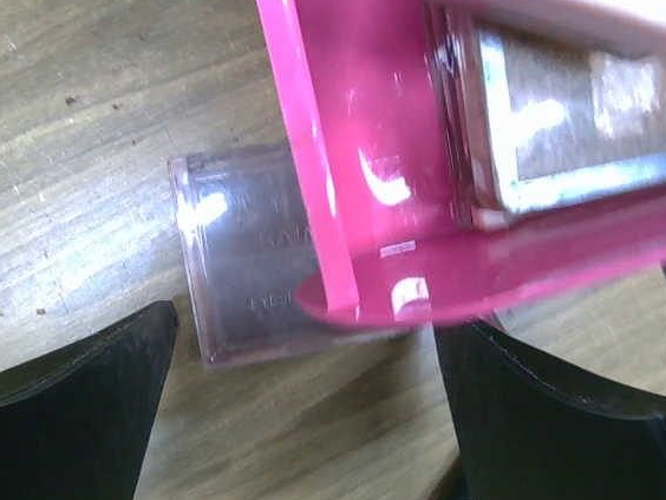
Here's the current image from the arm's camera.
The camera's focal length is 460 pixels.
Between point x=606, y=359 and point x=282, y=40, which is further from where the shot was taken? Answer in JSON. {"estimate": "point x=606, y=359"}
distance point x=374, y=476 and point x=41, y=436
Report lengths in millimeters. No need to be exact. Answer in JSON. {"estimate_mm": 117}
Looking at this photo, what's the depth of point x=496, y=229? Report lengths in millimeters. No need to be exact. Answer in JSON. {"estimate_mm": 85}
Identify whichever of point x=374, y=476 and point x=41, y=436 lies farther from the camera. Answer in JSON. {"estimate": "point x=374, y=476"}
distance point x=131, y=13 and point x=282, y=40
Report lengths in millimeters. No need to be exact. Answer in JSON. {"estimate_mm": 115}
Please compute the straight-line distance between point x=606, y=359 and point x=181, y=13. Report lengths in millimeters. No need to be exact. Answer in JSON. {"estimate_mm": 195}
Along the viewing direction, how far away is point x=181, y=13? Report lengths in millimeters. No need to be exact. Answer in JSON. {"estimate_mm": 150}
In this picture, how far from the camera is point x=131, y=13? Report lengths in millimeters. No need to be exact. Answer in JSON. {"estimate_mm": 148}
